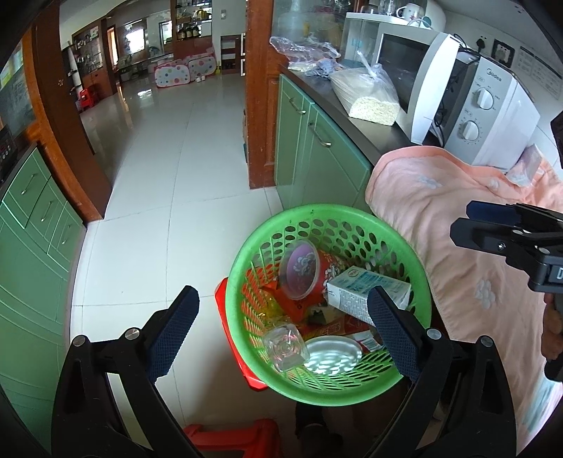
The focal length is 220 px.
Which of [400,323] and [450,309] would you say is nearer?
[400,323]

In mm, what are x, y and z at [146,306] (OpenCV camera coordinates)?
(-598, 337, 754)

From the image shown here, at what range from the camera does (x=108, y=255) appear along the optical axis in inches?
33.49

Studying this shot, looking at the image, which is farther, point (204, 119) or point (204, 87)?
point (204, 87)

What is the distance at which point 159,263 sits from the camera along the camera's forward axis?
0.88 meters

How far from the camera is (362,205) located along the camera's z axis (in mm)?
369

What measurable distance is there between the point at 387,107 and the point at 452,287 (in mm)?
329

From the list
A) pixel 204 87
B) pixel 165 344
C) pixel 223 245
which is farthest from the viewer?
pixel 204 87

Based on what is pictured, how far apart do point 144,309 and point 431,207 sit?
1.02 meters

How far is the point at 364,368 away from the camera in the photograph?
222mm

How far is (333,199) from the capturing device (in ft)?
1.62

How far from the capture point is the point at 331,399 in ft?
0.50

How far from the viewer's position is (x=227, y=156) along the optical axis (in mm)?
1341

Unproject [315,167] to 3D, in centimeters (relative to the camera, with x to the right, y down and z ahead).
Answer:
(8.5, -16.6, 56.9)

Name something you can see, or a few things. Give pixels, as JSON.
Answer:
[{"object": "red stool", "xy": [251, 378]}]

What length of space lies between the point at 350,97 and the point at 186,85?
125.28 inches

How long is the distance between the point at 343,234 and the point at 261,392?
0.69 metres

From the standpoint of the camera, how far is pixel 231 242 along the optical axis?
3.204 ft
